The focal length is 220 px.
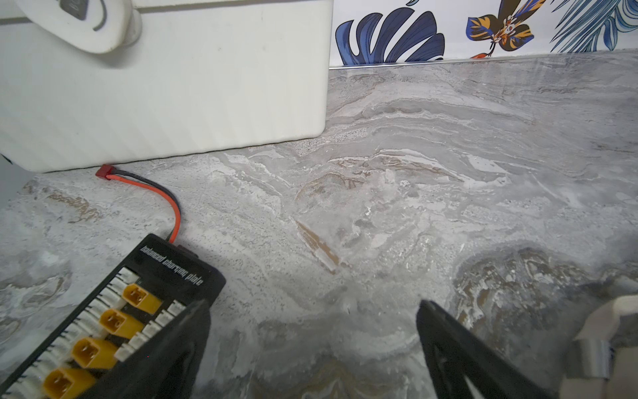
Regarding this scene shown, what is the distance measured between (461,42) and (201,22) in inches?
17.57

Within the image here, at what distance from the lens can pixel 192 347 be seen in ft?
0.28

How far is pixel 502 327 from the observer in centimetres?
13.9

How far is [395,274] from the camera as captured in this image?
161 mm

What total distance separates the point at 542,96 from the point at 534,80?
4.5 centimetres

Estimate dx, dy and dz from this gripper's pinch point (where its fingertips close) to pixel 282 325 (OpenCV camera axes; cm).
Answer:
(-2.0, 3.0, 4.6)

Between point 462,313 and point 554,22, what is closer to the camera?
point 462,313

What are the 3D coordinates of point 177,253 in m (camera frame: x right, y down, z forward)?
(-0.095, 0.042, 0.155)

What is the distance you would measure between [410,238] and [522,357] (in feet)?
0.28

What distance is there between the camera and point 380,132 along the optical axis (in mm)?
262

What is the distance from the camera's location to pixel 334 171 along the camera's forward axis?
224 millimetres

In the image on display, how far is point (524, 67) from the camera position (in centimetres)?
35.4

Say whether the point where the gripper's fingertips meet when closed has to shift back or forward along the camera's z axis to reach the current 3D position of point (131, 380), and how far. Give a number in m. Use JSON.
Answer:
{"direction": "back", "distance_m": 0.037}

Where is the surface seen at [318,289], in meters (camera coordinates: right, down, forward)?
(0.003, 0.065, 0.155)

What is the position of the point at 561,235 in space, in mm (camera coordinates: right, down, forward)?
(195, 35, 176)

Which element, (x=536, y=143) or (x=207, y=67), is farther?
(x=536, y=143)

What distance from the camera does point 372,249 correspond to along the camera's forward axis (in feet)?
0.57

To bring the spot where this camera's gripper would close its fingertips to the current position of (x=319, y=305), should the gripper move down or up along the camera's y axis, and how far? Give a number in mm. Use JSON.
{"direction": "down", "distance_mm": 22}

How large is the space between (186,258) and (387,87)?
1.040 ft

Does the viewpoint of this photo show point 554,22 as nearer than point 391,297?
No

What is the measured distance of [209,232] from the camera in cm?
18.3

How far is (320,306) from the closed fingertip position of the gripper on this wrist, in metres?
0.06

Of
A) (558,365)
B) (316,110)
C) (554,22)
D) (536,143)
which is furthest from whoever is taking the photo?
(554,22)

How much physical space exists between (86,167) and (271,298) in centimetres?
24.8

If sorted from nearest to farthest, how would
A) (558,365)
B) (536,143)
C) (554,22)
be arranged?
(558,365) → (536,143) → (554,22)

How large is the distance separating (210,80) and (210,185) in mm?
88

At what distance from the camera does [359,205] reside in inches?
7.81
